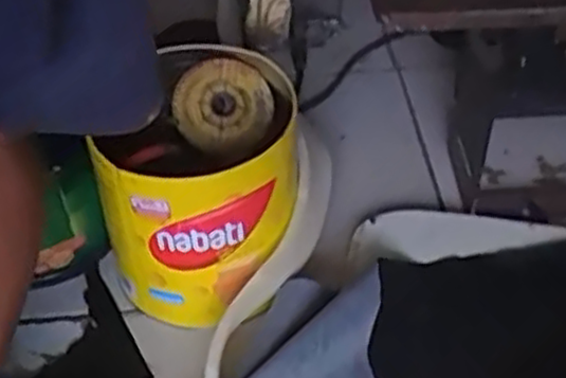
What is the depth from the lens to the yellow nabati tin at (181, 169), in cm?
60.0
